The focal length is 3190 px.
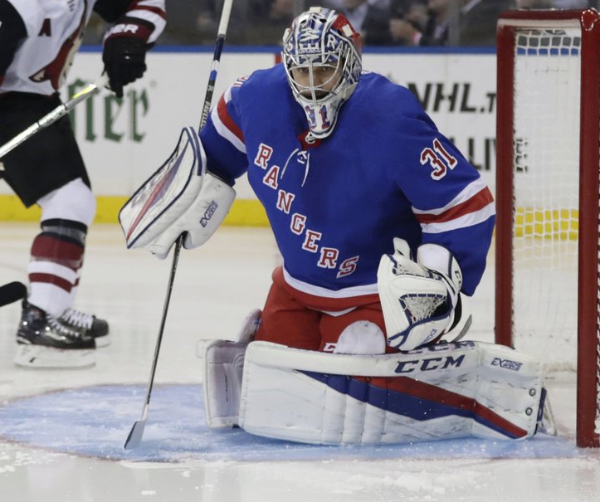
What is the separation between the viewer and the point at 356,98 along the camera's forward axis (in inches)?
236

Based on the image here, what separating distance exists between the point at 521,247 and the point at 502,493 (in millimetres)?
3007

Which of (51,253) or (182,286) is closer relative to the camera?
(51,253)

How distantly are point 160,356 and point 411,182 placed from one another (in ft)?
7.69

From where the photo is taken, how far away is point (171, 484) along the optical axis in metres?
5.52

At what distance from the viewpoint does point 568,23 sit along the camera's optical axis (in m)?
6.76

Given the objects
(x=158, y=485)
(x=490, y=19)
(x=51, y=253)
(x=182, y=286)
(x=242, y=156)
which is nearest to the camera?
(x=158, y=485)

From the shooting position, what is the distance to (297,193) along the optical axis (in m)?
6.09

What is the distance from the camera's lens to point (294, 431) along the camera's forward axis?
6088mm

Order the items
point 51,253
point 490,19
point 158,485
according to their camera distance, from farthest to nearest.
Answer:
point 490,19, point 51,253, point 158,485

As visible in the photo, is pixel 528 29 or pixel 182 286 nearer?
pixel 528 29

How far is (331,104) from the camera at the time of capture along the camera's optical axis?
5.90 meters

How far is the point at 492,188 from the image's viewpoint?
13372mm

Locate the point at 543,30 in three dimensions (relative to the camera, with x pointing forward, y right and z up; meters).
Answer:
(7.53, 0.58, 0.52)

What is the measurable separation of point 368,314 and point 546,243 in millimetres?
3634

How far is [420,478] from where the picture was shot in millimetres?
5617

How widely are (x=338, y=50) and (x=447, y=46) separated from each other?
25.5ft

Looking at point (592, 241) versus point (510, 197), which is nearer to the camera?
point (592, 241)

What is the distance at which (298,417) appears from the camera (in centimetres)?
608

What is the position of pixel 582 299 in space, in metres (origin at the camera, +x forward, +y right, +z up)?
(5.94, 0.53, -0.09)

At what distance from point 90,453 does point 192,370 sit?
1766 mm

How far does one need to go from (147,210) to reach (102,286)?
3.94 m

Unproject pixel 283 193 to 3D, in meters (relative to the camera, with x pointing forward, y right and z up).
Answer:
(6.13, -0.03, 0.11)
